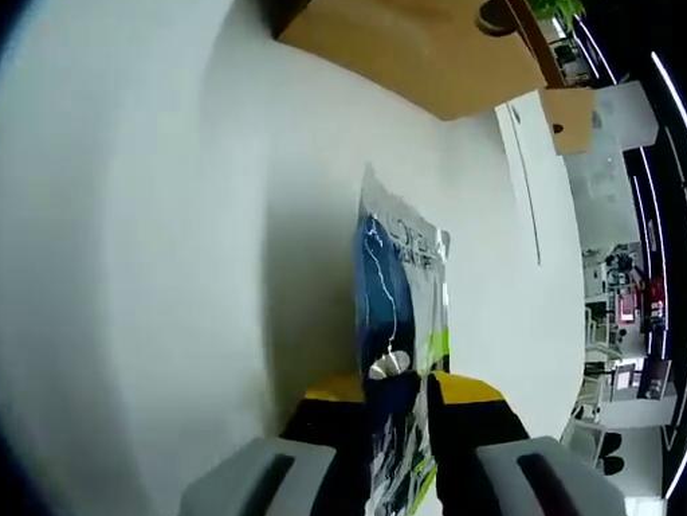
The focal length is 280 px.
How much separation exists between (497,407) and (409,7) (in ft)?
0.55

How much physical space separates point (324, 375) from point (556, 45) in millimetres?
7158

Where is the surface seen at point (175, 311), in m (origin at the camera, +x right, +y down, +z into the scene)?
(-0.059, 0.018, 0.084)

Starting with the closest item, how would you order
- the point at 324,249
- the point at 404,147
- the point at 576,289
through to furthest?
the point at 324,249 < the point at 404,147 < the point at 576,289

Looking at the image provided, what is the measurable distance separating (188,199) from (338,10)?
0.11 meters

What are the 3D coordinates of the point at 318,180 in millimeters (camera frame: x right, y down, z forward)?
(-12, -35, 125)

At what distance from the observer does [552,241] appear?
0.39 m

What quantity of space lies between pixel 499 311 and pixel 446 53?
0.22m

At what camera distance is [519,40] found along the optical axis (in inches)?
3.87

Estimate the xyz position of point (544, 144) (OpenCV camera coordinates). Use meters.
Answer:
(0.439, -0.255, 0.477)

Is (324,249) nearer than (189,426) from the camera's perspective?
No

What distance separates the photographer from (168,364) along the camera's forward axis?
0.08 metres

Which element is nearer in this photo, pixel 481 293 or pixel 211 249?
pixel 211 249

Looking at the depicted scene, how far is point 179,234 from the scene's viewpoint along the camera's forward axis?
8.7cm

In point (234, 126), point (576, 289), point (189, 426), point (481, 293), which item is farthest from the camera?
point (576, 289)

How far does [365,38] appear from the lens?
0.12 metres

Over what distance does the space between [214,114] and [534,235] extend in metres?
0.39

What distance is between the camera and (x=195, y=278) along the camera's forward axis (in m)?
0.09

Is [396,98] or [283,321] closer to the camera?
[283,321]

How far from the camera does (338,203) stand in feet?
0.43

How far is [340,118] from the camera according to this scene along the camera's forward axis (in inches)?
5.37

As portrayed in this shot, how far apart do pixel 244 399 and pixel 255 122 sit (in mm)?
110

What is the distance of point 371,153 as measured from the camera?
148 millimetres
